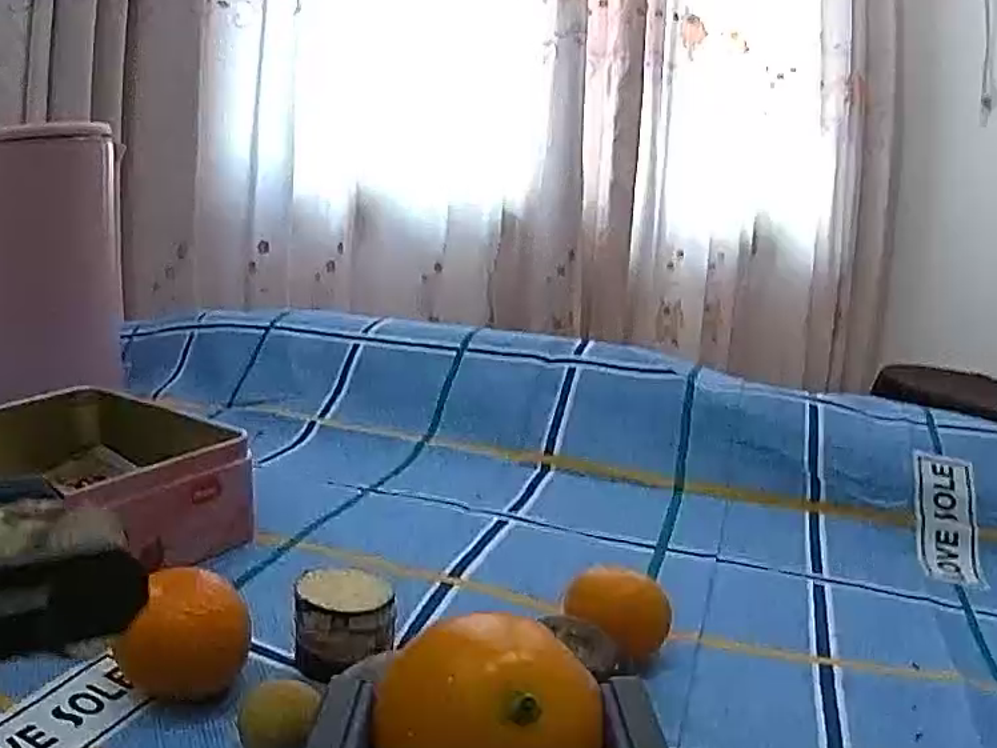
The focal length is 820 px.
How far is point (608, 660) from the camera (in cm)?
25.2
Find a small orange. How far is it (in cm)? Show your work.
Location: (620, 603)
Opposite edges: (581, 573), (665, 641)
Apparent span = sqrt((665 - 581)**2 + (641 - 573)**2) = 108 px
Physical span ~ 3.8 cm
Distance = focal length * physical span / apparent span = 820 * 3.8 / 108 = 28.9 cm
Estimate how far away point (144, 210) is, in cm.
110.4
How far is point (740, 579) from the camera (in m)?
0.35
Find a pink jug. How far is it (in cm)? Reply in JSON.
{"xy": [36, 194], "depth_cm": 48.1}
